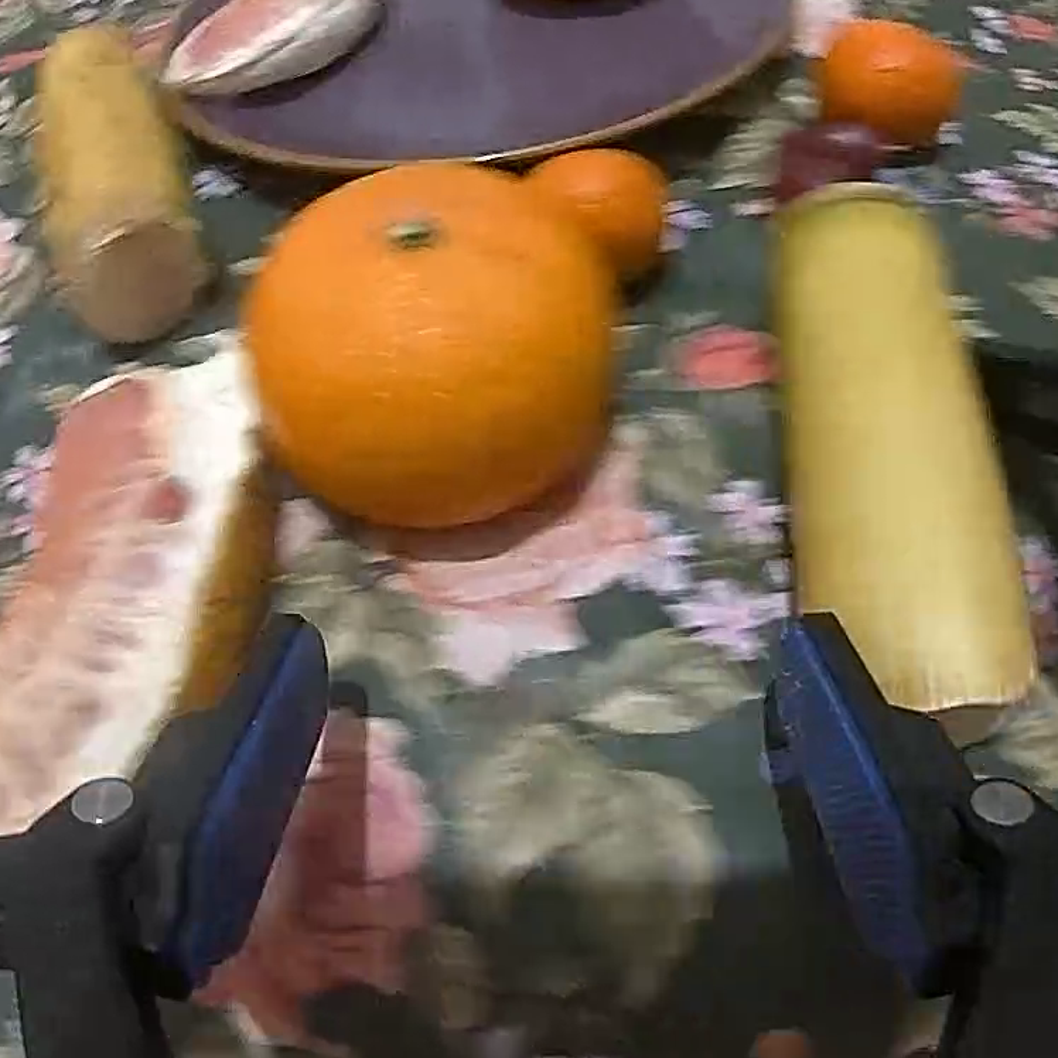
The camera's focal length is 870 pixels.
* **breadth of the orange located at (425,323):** 62 mm
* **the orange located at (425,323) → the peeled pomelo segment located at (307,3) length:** 151 mm
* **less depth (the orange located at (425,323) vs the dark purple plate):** the orange
